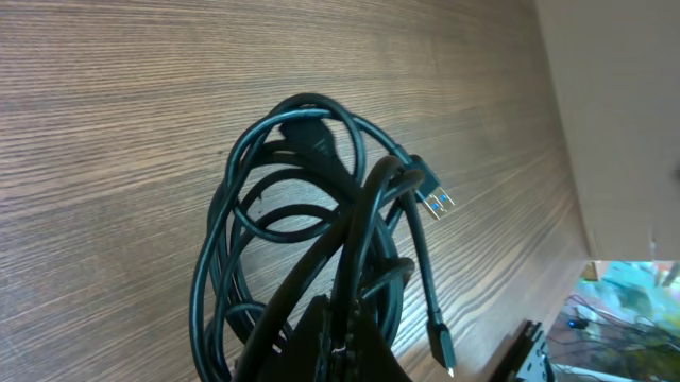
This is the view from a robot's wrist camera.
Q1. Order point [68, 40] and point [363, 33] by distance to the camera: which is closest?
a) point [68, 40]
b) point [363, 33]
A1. a

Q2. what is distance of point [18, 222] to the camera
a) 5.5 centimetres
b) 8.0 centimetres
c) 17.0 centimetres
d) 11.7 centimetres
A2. c

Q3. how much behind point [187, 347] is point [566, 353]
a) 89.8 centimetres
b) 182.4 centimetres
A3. b

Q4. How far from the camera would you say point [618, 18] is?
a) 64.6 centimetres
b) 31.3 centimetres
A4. a

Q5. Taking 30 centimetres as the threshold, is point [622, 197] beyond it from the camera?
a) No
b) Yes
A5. b

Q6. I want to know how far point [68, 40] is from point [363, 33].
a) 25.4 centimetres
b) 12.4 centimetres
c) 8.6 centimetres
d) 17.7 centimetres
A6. a

